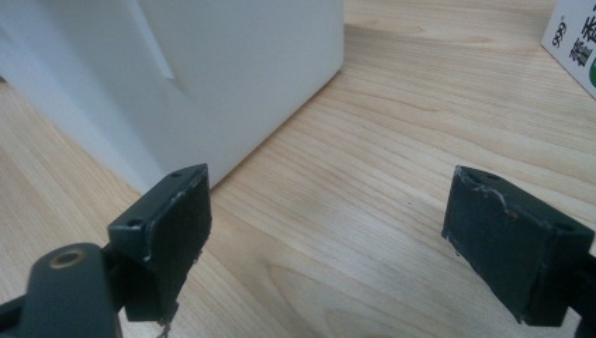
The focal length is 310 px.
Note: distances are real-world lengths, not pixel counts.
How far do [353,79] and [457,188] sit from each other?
0.454 feet

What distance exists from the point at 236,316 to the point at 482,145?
142 millimetres

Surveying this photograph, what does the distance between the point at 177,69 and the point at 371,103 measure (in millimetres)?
120

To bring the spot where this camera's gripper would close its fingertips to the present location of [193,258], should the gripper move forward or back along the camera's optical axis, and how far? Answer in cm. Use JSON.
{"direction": "back", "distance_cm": 2.8}

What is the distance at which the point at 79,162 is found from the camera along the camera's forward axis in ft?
0.632

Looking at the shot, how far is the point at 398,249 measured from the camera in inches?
4.92

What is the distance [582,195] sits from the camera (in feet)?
0.424

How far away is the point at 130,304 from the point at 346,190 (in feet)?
0.340

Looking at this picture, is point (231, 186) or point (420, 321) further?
point (231, 186)

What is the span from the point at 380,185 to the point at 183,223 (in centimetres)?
9.9

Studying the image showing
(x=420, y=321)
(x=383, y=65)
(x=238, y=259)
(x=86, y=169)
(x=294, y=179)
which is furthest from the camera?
(x=383, y=65)

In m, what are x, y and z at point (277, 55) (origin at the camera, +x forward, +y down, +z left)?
(0.154, -0.058, 0.010)

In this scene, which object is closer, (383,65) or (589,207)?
(589,207)

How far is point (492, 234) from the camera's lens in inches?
3.02

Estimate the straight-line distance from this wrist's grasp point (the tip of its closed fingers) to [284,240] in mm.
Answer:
36

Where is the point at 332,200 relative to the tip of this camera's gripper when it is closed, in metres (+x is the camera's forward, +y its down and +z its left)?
(0.034, 0.007, -0.008)

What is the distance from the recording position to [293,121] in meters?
0.190

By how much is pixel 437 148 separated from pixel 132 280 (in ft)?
0.482

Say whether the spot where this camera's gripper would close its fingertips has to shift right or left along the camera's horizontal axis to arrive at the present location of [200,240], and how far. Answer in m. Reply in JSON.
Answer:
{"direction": "left", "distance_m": 0.037}

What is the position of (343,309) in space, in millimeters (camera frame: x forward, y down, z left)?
(113, 52, -17)

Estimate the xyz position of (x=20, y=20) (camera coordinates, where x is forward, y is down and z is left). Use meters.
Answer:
(0.077, -0.038, 0.070)

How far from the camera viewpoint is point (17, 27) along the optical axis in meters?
0.078

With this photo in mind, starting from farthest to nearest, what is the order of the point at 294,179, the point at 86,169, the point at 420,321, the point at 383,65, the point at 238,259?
the point at 383,65
the point at 86,169
the point at 294,179
the point at 238,259
the point at 420,321

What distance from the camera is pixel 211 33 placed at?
0.388ft

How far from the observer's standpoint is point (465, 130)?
164mm

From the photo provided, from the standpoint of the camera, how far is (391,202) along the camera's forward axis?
141 mm

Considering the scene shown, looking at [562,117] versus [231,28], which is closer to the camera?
[231,28]
